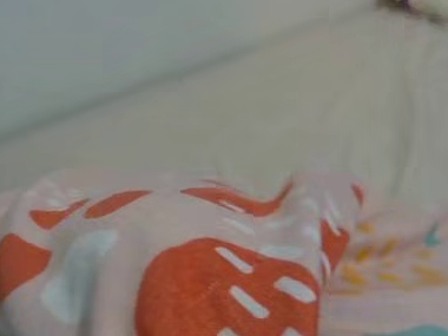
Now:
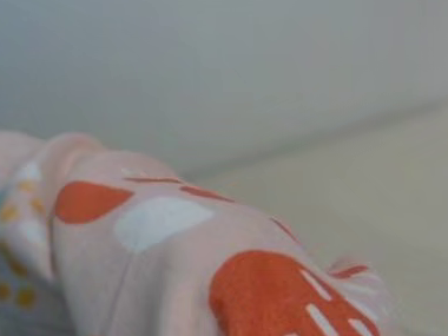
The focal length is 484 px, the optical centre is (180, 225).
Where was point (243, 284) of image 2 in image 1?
moved
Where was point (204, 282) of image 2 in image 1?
moved
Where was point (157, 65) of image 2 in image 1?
out of view
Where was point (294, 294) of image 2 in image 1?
on the gripper
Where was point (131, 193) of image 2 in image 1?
moved
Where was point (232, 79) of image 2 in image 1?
out of view
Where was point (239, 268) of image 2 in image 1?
moved
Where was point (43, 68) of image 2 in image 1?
out of view
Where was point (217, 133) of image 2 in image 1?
out of view
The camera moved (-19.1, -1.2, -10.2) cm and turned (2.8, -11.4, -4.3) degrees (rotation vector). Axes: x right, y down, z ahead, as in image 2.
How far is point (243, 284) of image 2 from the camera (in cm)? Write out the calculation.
In image 1: it moved, so can't triangulate
Estimated depth ≈ 8.3 cm
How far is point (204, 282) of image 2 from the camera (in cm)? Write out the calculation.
In image 1: it moved, so can't triangulate
Estimated depth ≈ 8.6 cm
